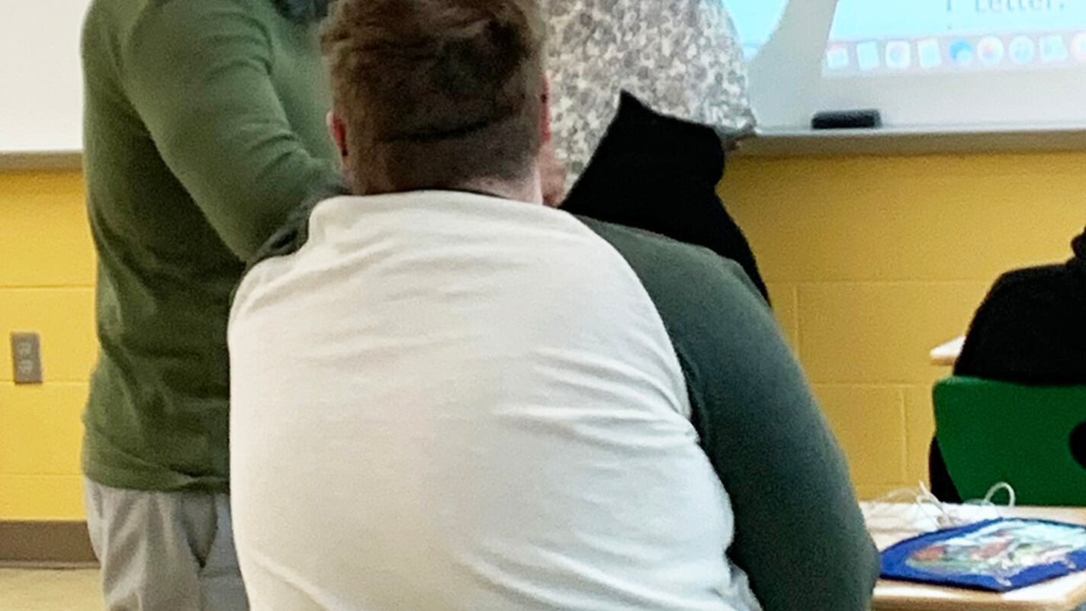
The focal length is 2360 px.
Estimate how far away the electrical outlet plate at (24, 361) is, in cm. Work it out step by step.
Edge pixels: (25, 331), (28, 385)
True span ≈ 13.0 cm
Span in pixels = √((28 − 25)² + (385 − 331)²) = 54 px
Depth = focal length × true span / span in pixels = 2360 × 13.0 / 54 = 568.1 cm
